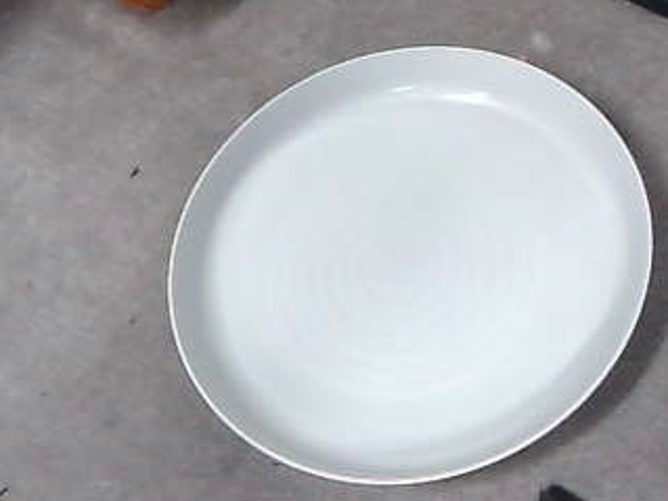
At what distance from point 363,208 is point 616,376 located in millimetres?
119

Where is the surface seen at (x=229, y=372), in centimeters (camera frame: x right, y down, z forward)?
(-4.2, 4.9, 37.4)

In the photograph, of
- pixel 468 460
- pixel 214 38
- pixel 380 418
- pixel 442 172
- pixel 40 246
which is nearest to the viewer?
pixel 468 460

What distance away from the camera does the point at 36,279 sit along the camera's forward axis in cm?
42.8

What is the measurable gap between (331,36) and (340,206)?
9.3 cm

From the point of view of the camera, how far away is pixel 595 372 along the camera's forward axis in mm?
333

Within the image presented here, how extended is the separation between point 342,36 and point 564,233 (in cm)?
14.5

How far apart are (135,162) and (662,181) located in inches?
9.03

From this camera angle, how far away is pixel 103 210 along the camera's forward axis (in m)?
0.435

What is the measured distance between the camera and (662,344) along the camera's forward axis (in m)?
0.343

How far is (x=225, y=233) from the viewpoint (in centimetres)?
40.4

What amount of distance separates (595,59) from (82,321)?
24.4 cm

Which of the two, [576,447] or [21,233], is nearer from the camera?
[576,447]

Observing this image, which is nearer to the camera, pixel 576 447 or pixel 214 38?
pixel 576 447

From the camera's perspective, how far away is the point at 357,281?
0.382 metres

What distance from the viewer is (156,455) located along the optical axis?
37.4 centimetres

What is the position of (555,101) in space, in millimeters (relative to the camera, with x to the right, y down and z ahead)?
(86, -58, 382)

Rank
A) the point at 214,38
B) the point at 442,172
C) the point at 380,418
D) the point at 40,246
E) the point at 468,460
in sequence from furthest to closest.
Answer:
the point at 214,38 > the point at 40,246 > the point at 442,172 > the point at 380,418 > the point at 468,460

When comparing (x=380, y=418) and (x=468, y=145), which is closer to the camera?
(x=380, y=418)

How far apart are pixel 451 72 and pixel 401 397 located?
0.139m

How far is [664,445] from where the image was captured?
328 mm

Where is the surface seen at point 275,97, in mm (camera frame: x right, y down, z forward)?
(-27, -71, 438)

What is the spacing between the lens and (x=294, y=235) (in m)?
0.398
